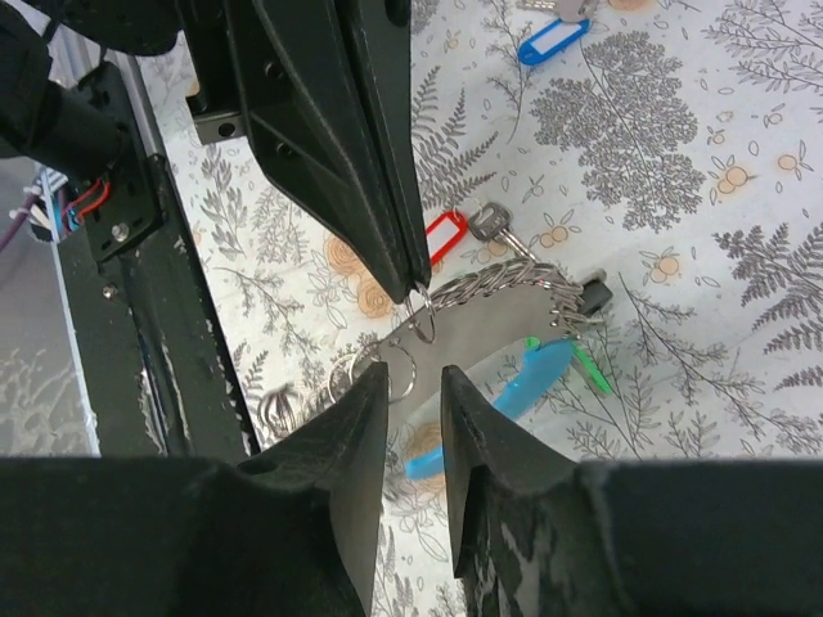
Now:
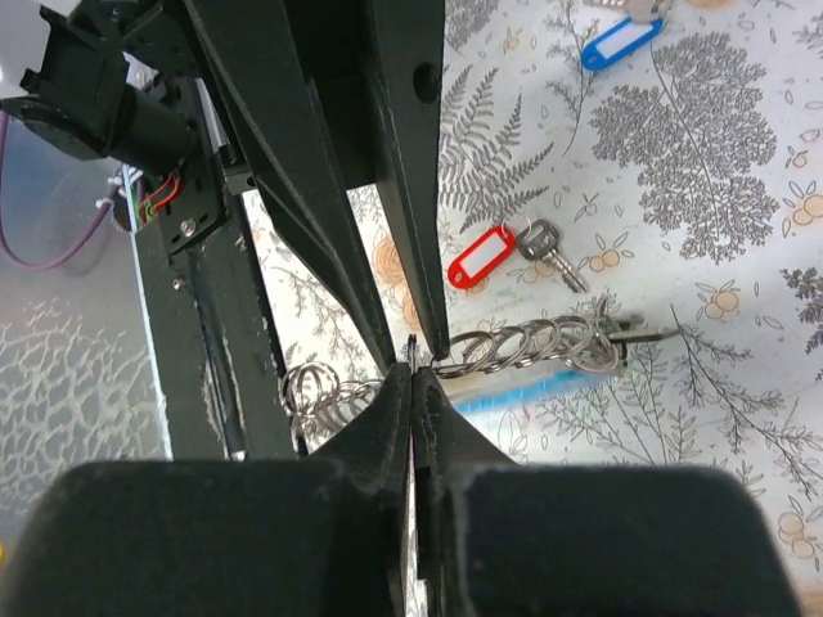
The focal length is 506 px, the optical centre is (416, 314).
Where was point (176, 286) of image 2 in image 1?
[107, 294]
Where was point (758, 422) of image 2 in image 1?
[706, 374]
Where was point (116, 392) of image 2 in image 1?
[35, 416]
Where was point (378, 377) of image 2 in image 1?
[335, 370]
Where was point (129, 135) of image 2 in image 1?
[52, 134]
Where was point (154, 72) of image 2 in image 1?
[80, 74]
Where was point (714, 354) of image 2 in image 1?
[662, 315]
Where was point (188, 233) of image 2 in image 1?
[120, 238]
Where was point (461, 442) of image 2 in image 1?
on the gripper
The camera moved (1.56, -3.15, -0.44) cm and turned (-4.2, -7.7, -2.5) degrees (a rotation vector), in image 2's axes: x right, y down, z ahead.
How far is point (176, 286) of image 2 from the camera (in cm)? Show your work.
In image 1: (107, 294)
Lens distortion: small
With the camera's turn undone = (107, 294) rotated by (4.2, 7.7, 2.5) degrees = (194, 248)
Parallax in y = 248 - 286 = -38 px
Pixels from centre = 248 - 314 = -66 px
Depth = (focal length × move down - pixels from centre × move ahead) / parallax = (506 × (-3.15) - (-66) × (-0.44)) / (-38) = (-1593.9 - 29.04) / (-38) = -1622.94 / (-38) = 42.7 cm
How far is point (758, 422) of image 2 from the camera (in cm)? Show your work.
In image 1: (706, 374)
Lens distortion: small
With the camera's turn undone = (706, 374) rotated by (4.2, 7.7, 2.5) degrees = (799, 356)
Parallax in y = 356 - 422 = -66 px
Pixels from centre = 356 - 314 = 42 px
Depth = (focal length × move down - pixels from centre × move ahead) / parallax = (506 × (-3.15) - 42 × (-0.44)) / (-66) = (-1593.9 - (-18.48)) / (-66) = -1575.42 / (-66) = 23.9 cm
